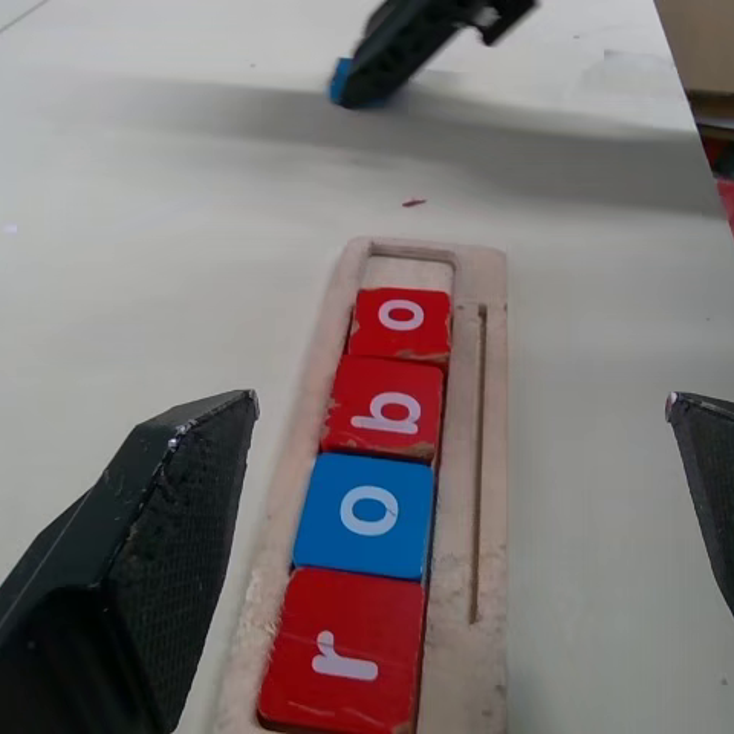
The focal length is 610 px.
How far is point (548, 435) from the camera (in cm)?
17.9
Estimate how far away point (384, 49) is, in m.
0.27
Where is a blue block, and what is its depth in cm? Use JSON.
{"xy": [366, 520], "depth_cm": 14.9}
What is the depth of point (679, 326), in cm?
21.3
